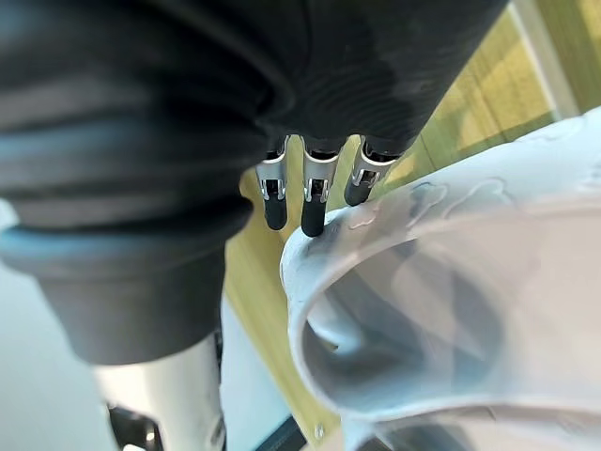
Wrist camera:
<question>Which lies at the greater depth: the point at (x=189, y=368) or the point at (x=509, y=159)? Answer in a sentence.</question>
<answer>Of the point at (x=189, y=368) and the point at (x=509, y=159), the more remote from the camera is the point at (x=509, y=159).</answer>
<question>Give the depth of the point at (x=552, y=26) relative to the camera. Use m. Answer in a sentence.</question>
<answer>The point at (x=552, y=26) has a depth from the camera of 0.109 m.</answer>
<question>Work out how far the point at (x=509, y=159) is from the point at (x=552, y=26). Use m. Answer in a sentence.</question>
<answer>A string stretched from the point at (x=509, y=159) to the point at (x=552, y=26) would measure 0.060 m.</answer>
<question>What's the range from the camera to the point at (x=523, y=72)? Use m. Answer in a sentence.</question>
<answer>The camera sees the point at (x=523, y=72) at a depth of 0.099 m.</answer>
